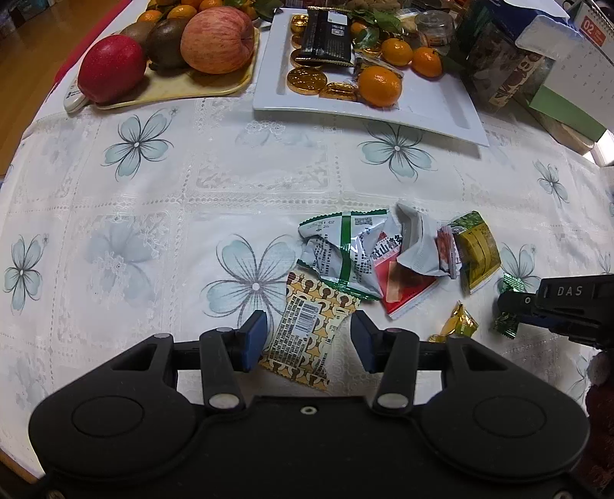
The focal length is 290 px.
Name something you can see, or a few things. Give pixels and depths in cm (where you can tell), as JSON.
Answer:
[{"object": "floral lace tablecloth", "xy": [161, 214]}, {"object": "yellow fruit tray", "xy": [184, 90], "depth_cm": 24.8}, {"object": "white rectangular plate", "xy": [433, 108], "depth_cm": 27.9}, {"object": "yellow patterned snack packet", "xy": [307, 337], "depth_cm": 19.5}]

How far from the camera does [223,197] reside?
8.68 inches

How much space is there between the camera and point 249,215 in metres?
0.219

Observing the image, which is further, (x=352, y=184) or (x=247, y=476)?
(x=352, y=184)

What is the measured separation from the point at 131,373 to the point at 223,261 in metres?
0.147

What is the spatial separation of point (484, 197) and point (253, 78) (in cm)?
27.1

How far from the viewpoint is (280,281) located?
208 millimetres

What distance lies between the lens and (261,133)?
24.1 centimetres

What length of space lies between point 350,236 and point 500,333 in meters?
0.174

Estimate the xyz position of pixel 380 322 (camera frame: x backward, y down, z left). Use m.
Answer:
(-0.207, 0.054, -0.053)

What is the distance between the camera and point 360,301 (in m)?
0.210

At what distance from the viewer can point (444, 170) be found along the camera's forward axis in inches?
10.05

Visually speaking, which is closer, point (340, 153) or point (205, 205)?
point (205, 205)

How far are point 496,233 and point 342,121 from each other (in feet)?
0.624

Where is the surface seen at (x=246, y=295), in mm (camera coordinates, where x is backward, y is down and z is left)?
(-202, 32, 46)

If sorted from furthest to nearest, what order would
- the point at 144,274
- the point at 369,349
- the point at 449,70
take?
the point at 449,70, the point at 144,274, the point at 369,349

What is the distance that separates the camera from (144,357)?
0.265 ft

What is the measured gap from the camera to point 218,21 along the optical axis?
0.193 meters
